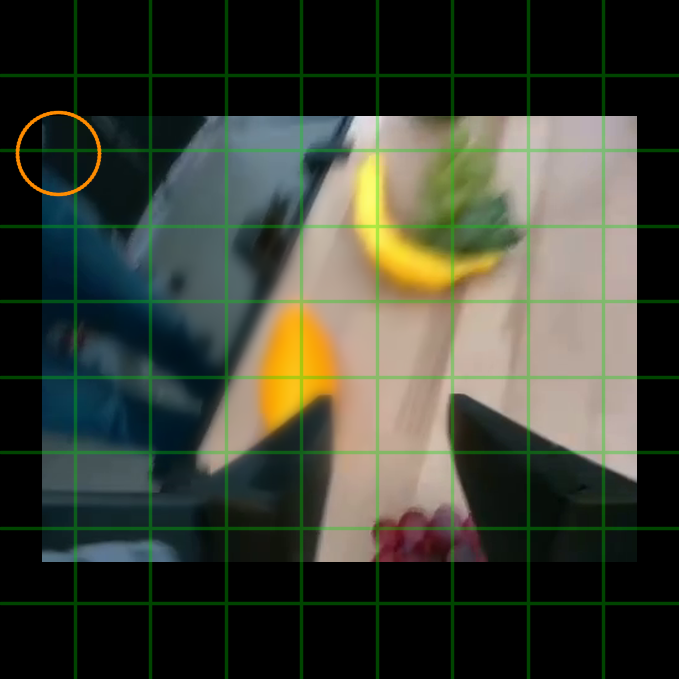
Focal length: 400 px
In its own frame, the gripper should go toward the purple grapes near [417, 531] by 2.7 cm right and 12.5 cm down.
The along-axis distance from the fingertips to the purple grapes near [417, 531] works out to 7.9 cm.
